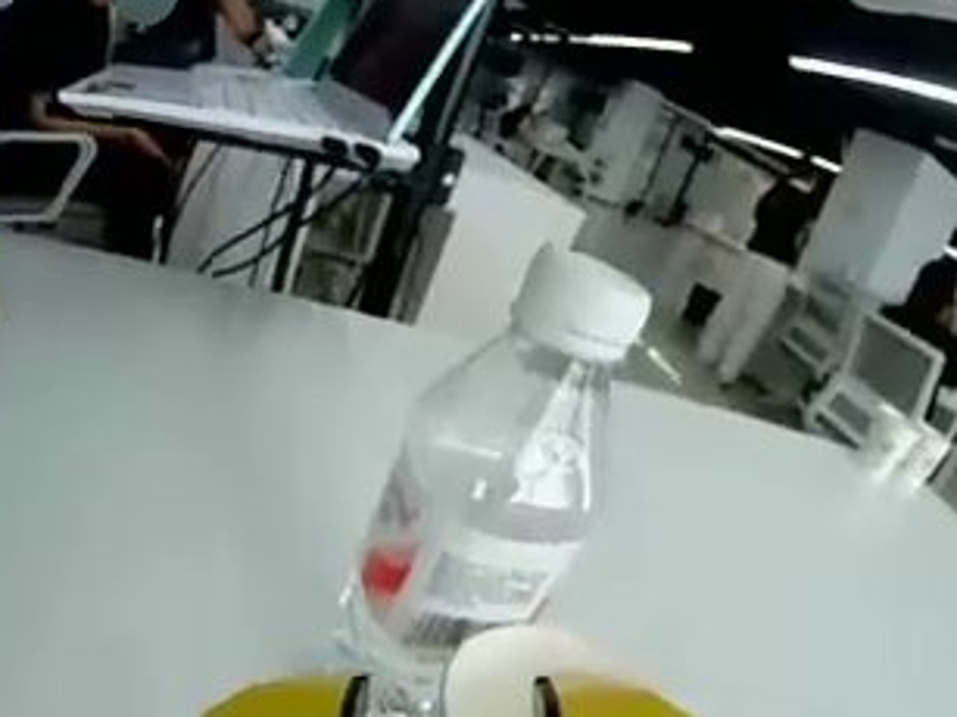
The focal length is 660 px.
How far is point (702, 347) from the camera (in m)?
4.298
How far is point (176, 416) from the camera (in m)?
0.341
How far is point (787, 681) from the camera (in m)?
0.315
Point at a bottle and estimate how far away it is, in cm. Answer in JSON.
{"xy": [490, 494], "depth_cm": 16.2}
